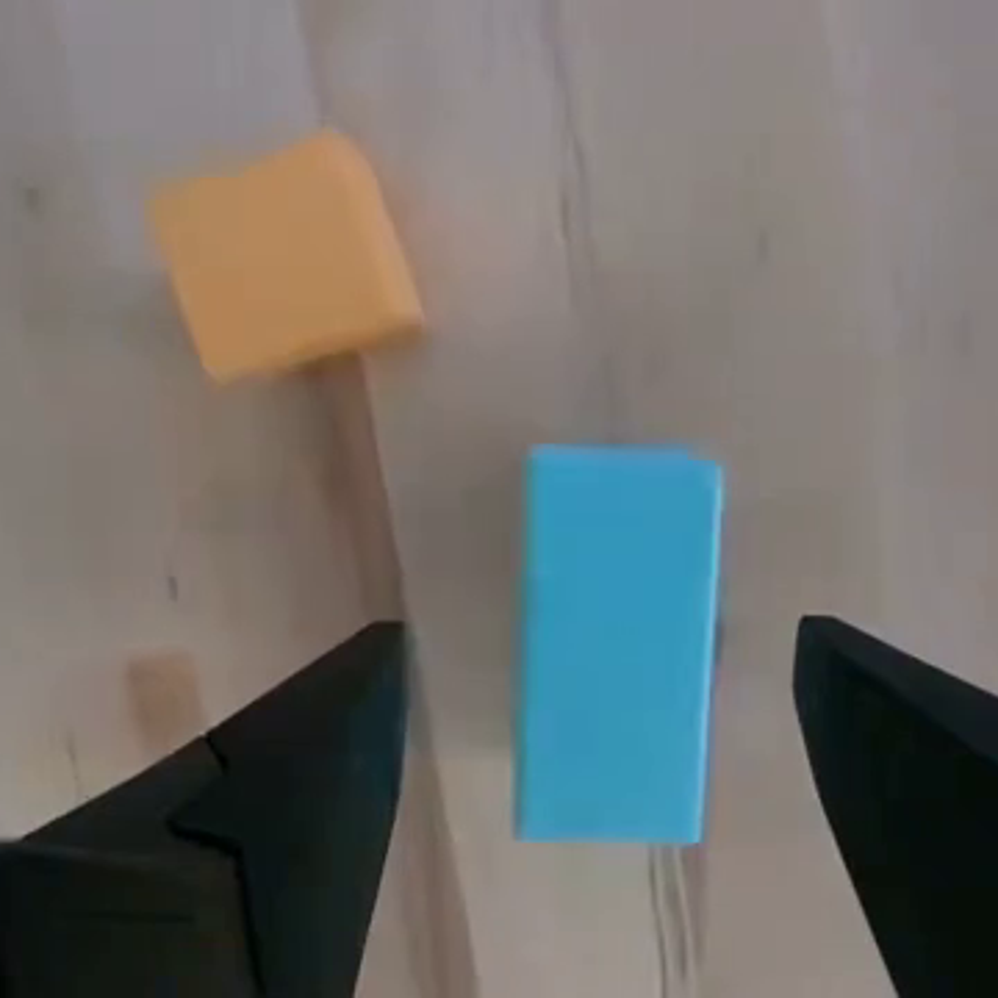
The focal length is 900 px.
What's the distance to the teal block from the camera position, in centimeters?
That's 13.7 cm.
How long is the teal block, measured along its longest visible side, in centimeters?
My estimate is 6.1 cm.
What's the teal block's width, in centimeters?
Around 2.9 cm across.
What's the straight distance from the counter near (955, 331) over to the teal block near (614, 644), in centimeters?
About 8.2 cm apart.
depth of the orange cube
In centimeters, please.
Close to 13.1 cm.
